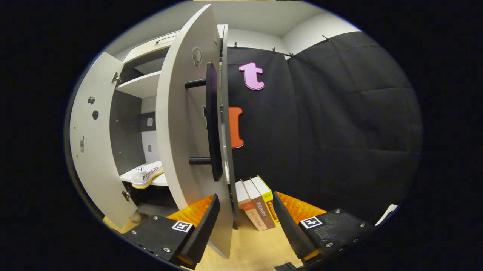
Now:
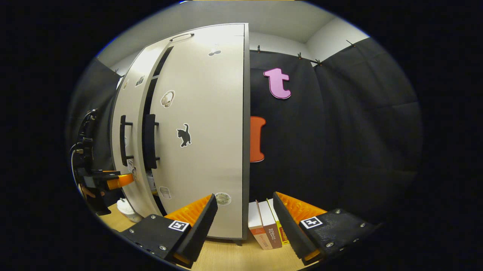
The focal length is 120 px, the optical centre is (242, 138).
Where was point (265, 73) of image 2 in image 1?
[240, 67]
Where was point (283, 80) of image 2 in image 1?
[257, 73]
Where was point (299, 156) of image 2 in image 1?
[275, 141]
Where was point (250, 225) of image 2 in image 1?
[239, 200]
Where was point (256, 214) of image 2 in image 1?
[242, 190]
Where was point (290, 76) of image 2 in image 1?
[264, 70]
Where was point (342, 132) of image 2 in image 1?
[314, 117]
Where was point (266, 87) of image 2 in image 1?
[241, 80]
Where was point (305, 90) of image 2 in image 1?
[278, 81]
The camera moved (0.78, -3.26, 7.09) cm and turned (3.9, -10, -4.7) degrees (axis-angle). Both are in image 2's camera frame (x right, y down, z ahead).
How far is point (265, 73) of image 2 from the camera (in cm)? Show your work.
Match in image 1: (240, 67)
Lens distortion: too large to triangulate
Depth ≈ 69.3 cm
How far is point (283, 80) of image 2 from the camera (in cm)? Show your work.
Match in image 1: (257, 73)
Lens distortion: too large to triangulate
Depth ≈ 70.3 cm
